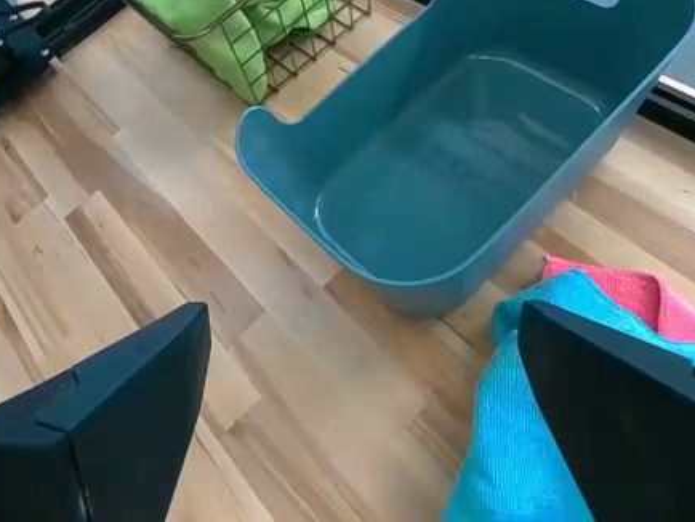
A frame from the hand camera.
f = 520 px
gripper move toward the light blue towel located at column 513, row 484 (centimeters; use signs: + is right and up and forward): 9.1, -16.8, 11.8
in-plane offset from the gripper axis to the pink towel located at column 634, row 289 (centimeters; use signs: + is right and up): 19.9, -10.2
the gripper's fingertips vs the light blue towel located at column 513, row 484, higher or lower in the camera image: higher
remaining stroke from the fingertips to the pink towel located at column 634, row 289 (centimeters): 21.9
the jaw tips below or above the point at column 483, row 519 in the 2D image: above
